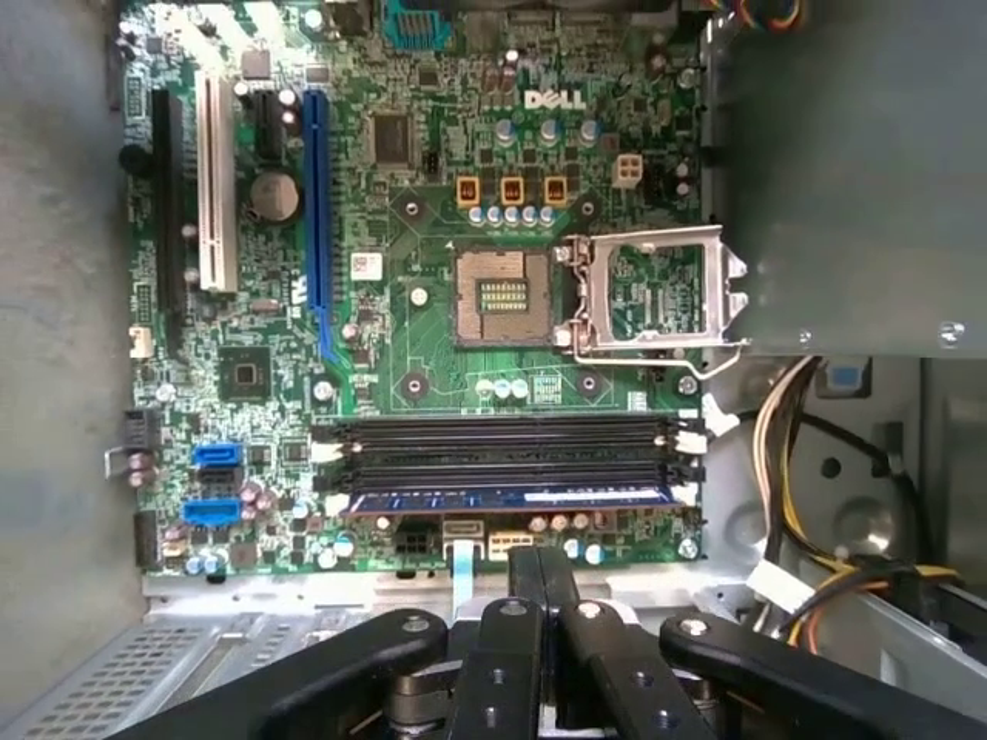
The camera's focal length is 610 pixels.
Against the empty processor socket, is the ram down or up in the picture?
Down
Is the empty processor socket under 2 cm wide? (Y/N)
N
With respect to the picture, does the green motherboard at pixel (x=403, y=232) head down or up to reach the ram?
Down
